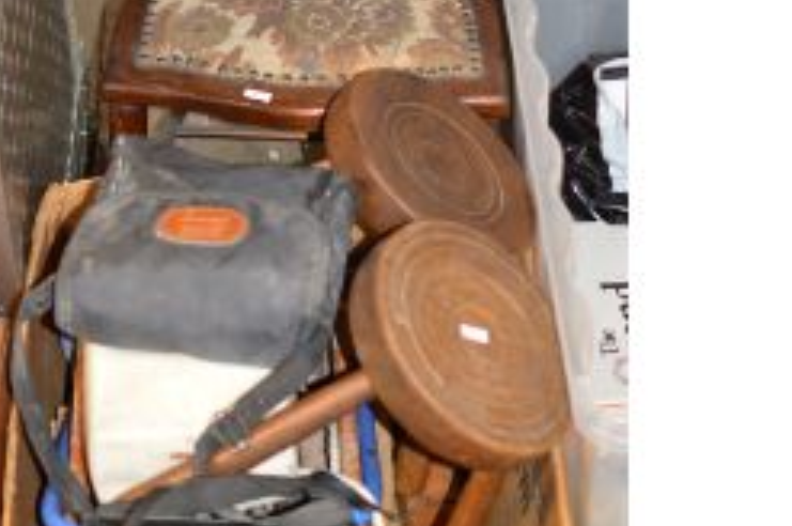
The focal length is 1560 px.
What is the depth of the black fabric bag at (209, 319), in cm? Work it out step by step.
Opposite edges: (340, 176), (68, 509)
Real size ≈ 36.8 cm
Apparent size = sqrt((340 - 68)^2 + (509 - 176)^2) = 430 px
Depth = focal length * real size / apparent size = 1560 * 36.8 / 430 = 133.5 cm
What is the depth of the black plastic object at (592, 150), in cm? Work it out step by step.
Opposite edges: (590, 55), (589, 223)
Real size ≈ 19.2 cm
Apparent size = sqrt((590 - 589)^2 + (223 - 55)^2) = 168 px
Depth = focal length * real size / apparent size = 1560 * 19.2 / 168 = 178.3 cm
